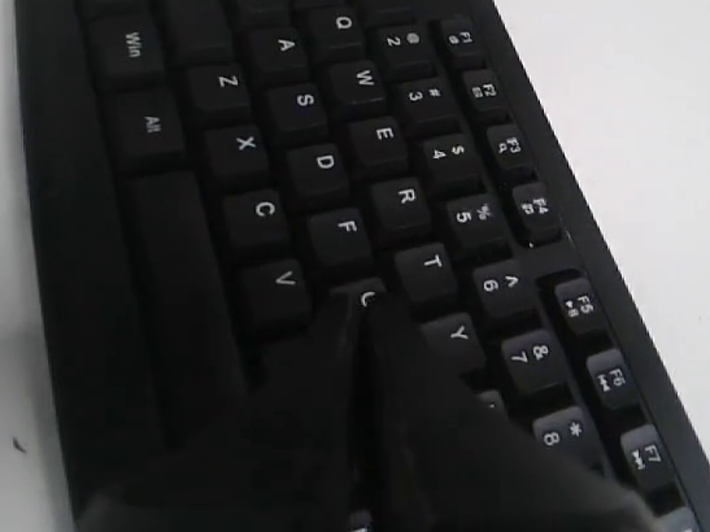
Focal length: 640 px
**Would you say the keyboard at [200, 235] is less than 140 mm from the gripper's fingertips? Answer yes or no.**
Yes

